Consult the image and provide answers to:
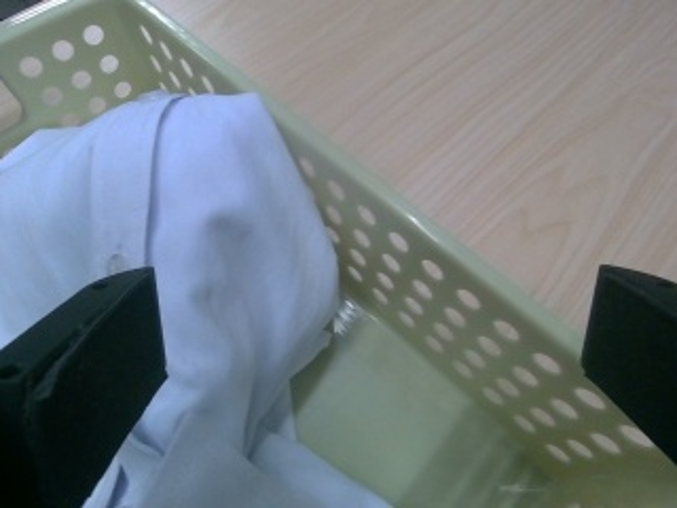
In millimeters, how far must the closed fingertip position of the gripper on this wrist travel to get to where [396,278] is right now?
66

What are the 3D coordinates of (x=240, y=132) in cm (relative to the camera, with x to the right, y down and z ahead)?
(-3.3, -4.1, 15.3)

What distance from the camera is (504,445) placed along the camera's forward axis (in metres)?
0.19

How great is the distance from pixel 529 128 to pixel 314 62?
14.0cm

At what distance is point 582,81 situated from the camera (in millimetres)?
297

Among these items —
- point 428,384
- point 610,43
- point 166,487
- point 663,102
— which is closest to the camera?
point 166,487

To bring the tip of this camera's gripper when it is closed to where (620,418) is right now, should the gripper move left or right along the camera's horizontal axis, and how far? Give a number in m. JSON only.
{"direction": "right", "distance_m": 0.065}

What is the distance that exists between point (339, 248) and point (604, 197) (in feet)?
0.53

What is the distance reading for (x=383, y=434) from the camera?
19.3cm

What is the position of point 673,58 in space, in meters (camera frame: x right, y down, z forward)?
(0.224, -0.131, 0.310)

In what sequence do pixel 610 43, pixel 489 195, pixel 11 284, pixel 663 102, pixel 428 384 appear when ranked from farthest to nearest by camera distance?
1. pixel 610 43
2. pixel 663 102
3. pixel 489 195
4. pixel 428 384
5. pixel 11 284

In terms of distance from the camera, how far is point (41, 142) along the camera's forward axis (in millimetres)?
198

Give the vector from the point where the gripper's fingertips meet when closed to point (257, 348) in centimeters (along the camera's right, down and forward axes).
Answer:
(-3.4, 2.4, 3.5)

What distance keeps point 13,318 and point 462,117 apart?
0.822ft

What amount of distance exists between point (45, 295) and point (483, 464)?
184mm

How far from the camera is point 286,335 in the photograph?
0.16 metres

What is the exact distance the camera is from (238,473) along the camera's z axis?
124 millimetres

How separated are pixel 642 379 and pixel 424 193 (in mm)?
181

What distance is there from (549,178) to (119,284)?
0.24 m

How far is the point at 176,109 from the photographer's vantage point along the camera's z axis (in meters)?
0.15

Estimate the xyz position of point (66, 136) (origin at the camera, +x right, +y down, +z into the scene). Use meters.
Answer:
(-0.105, -0.045, 0.173)

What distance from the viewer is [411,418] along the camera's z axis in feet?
0.65

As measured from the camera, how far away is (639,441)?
0.12 metres

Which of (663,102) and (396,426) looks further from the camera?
(663,102)

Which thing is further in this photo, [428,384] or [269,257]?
[428,384]

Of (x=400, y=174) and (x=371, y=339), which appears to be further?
(x=400, y=174)

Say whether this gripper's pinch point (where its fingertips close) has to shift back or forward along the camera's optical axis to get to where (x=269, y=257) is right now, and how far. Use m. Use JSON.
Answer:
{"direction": "forward", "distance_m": 0.036}
